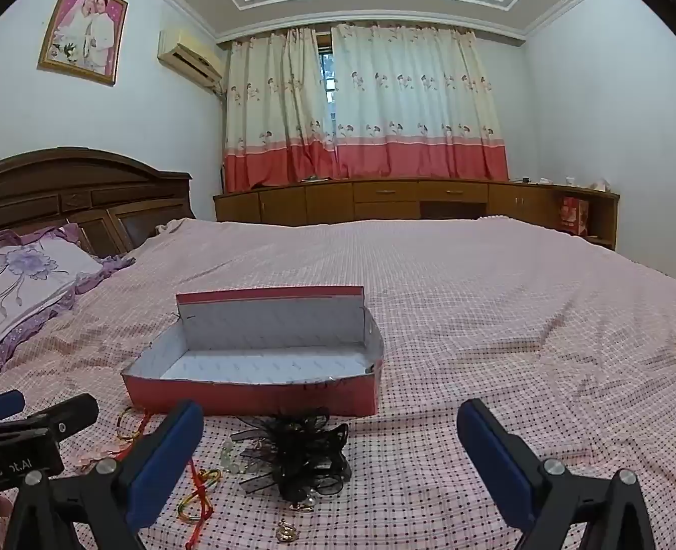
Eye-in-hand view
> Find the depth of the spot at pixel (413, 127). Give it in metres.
About 2.506 m.
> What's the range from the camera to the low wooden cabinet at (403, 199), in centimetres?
About 234.4 cm.
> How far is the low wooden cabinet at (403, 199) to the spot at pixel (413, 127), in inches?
About 30.5 in.
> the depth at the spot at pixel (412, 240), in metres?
About 0.994 m.
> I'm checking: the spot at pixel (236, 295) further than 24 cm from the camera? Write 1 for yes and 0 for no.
1
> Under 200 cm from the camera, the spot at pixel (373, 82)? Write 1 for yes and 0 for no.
0
